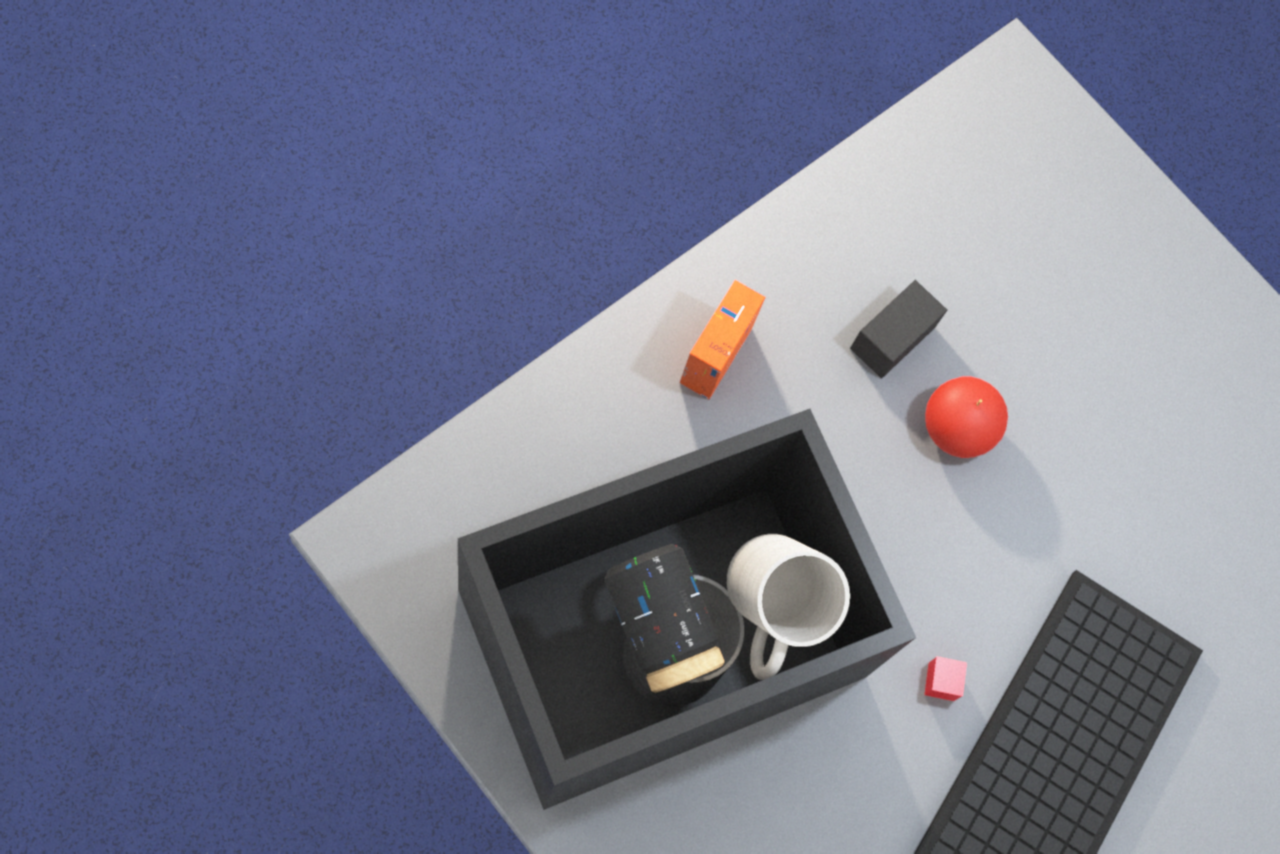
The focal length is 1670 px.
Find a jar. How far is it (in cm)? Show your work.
Pixel: (664, 617)
Edges: (640, 556), (689, 679)
Size in the image = sqrt((689 - 640)**2 + (679 - 556)**2) = 132 px
Physical size ~ 9.9 cm
Distance = focal length * physical size / size in the image = 1670 * 9.9 / 132 = 125.2 cm
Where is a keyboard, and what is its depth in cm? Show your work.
Pixel: (1067, 731)
Edges: (994, 710), (1130, 788)
Size in the image = sqrt((1130 - 994)**2 + (788 - 710)**2) = 157 px
Physical size ~ 13.2 cm
Distance = focal length * physical size / size in the image = 1670 * 13.2 / 157 = 140.4 cm
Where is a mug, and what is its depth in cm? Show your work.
Pixel: (788, 596)
Edges: (771, 534), (805, 645)
Size in the image = sqrt((805 - 771)**2 + (645 - 534)**2) = 116 px
Physical size ~ 9.0 cm
Distance = focal length * physical size / size in the image = 1670 * 9.0 / 116 = 129.6 cm
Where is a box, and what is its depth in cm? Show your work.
Pixel: (722, 339)
Edges: (691, 389), (752, 289)
Size in the image = sqrt((752 - 691)**2 + (389 - 289)**2) = 117 px
Physical size ~ 10.5 cm
Distance = focal length * physical size / size in the image = 1670 * 10.5 / 117 = 149.9 cm
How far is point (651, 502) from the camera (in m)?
1.358
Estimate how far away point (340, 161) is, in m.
2.259
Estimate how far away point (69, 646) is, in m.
2.015
